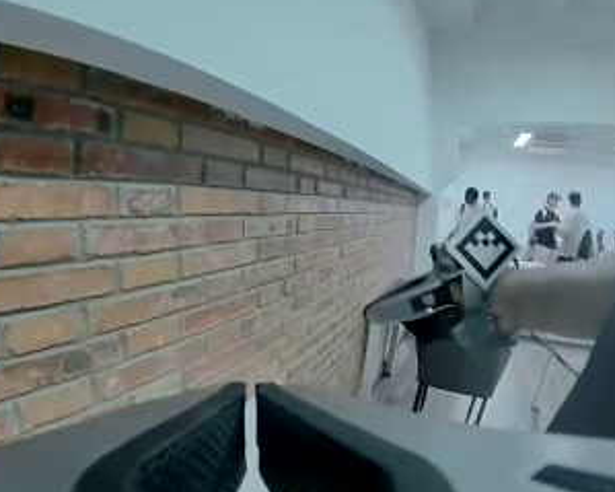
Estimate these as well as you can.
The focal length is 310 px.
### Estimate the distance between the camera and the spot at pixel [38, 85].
26.5 cm

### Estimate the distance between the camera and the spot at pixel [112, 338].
40.6 cm

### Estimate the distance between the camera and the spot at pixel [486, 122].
270.3 cm

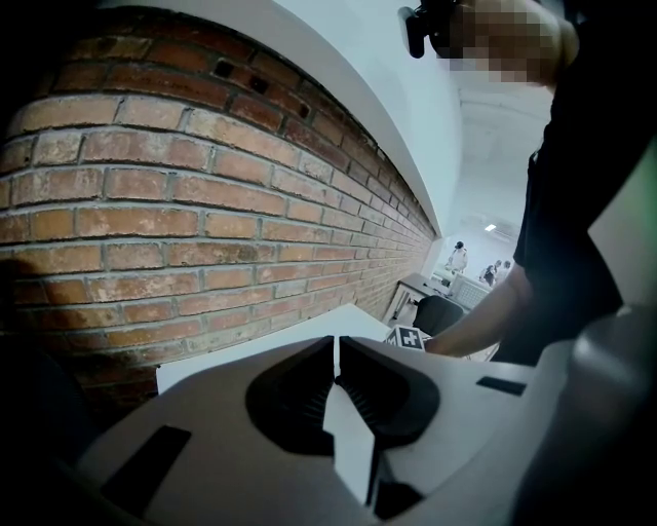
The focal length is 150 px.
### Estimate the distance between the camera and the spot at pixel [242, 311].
36.9 cm

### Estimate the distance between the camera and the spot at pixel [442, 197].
115.4 cm

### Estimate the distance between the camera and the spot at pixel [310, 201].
40.1 cm

